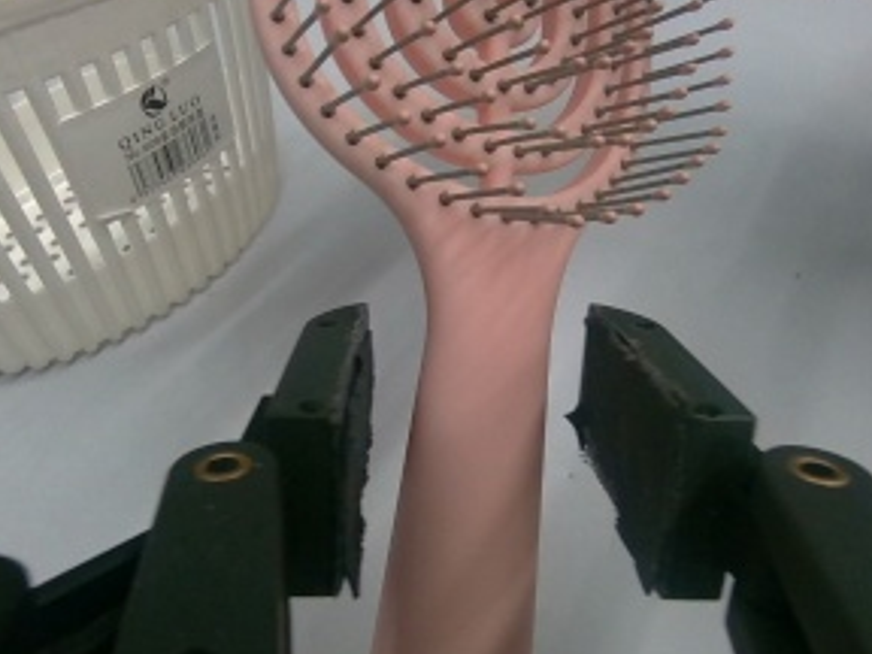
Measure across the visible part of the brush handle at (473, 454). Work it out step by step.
Actual size ~ 1.7 cm
Endpoints: (410, 448), (540, 461)
Size in the image = sqrt((540 - 410)**2 + (461 - 448)**2) = 131 px
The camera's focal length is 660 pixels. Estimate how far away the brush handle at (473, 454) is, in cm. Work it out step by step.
Depth = focal length * actual size / size in the image = 660 * 1.7 / 131 = 8.6 cm
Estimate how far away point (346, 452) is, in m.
0.078
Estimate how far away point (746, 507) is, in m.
0.071
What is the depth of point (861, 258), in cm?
22.7
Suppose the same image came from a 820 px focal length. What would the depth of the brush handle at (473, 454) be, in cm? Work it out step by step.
Depth = focal length * actual size / size in the image = 820 * 1.7 / 131 = 10.6 cm
